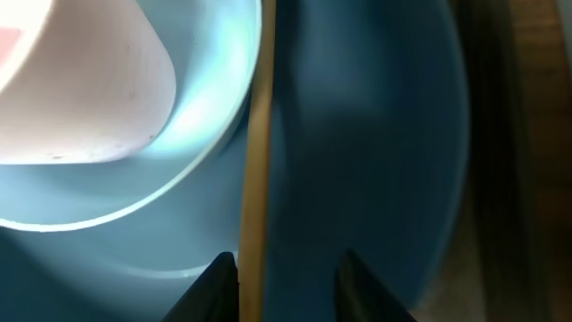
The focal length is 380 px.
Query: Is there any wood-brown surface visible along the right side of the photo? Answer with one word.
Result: Yes
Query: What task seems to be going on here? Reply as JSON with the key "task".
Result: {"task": "handling dishes"}
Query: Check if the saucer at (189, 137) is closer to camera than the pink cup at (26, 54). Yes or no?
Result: no
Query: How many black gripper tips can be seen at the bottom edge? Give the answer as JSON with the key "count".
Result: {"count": 2}
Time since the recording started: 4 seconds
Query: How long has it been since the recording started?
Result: It has been 4 seconds since the recording started.
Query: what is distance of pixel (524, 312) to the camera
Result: 5.5 inches
